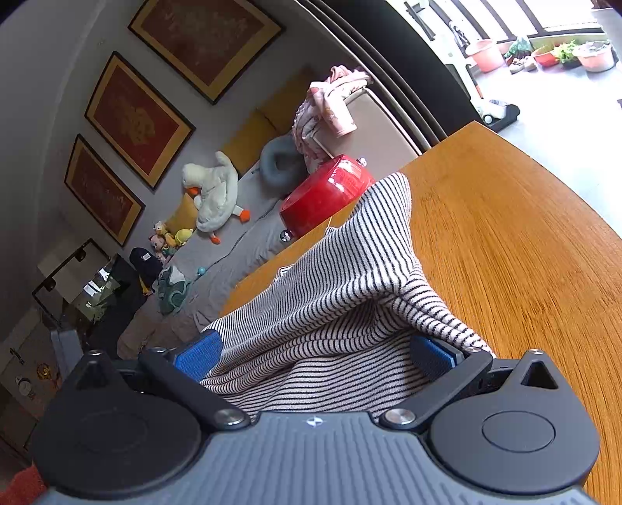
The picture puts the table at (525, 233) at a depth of 0.146 m.
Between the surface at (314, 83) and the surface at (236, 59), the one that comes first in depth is the surface at (314, 83).
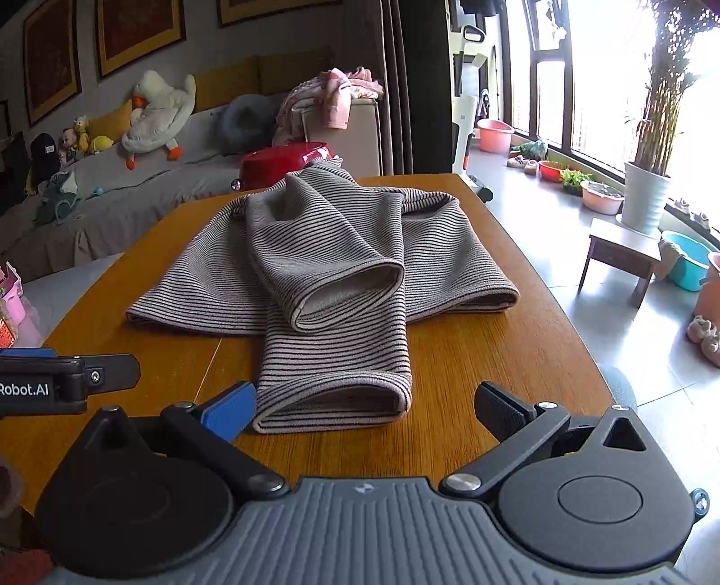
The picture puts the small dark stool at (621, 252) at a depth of 0.972 m.
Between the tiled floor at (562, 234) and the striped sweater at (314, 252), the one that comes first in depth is the striped sweater.
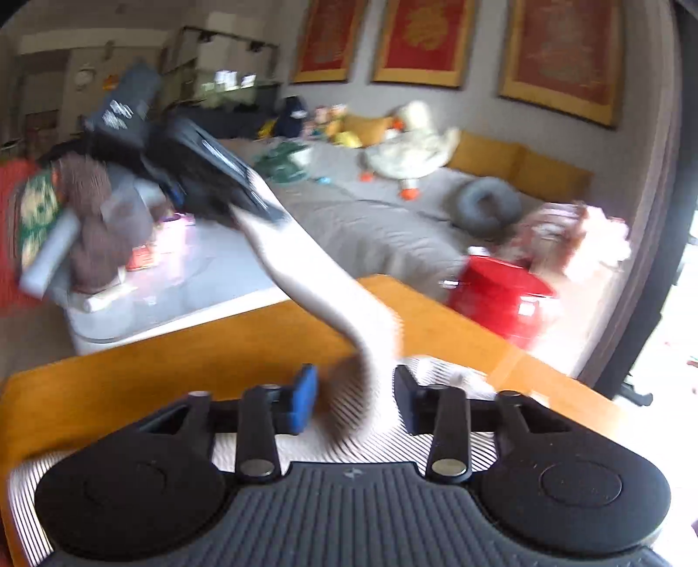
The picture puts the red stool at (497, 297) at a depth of 0.606 m.
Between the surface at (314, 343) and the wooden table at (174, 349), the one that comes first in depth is the wooden table at (174, 349).
